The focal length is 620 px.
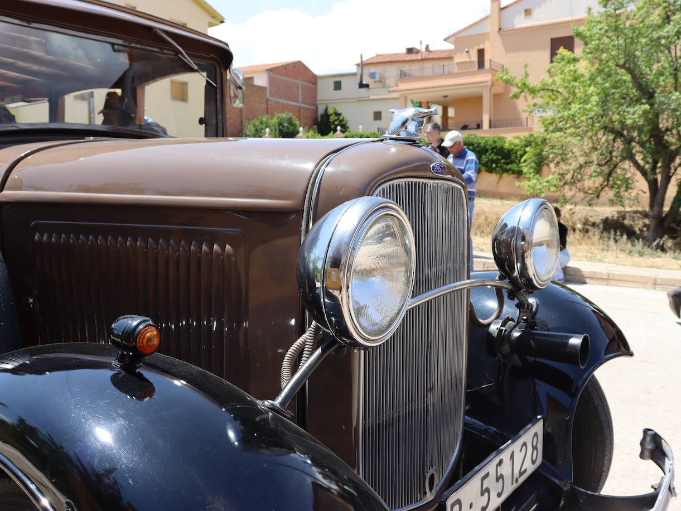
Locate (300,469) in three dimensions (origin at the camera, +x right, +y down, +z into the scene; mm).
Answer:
(-75, 401, 1163)

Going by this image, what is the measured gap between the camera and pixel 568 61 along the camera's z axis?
1403cm

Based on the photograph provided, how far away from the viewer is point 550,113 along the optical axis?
14634 millimetres

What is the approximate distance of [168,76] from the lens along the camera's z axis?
283 centimetres

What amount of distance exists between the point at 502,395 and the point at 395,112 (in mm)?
1096

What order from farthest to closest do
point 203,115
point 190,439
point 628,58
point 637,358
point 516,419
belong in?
point 628,58 → point 637,358 → point 203,115 → point 516,419 → point 190,439

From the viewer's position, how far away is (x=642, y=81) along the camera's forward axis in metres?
12.4

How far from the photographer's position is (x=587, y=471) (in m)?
2.36

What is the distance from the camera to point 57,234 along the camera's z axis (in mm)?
1844

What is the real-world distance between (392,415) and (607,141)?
42.3 ft

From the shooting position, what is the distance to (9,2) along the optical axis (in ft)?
7.46

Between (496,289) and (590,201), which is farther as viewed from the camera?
(590,201)

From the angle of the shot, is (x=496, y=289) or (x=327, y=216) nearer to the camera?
(x=327, y=216)

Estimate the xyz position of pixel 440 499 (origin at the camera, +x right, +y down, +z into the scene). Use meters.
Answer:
(0.26, 0.63, 1.61)

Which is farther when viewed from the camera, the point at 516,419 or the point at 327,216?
the point at 516,419

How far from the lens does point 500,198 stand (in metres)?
23.4

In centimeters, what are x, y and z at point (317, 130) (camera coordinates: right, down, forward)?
(-163, -868, 4327)

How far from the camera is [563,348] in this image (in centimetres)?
204

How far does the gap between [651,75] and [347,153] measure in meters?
12.6

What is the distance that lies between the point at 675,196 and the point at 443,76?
21.5 meters

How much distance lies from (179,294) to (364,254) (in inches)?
24.9

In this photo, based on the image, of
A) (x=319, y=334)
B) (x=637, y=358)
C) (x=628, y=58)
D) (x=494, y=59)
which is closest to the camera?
(x=319, y=334)

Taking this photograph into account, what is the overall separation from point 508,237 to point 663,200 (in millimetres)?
12010
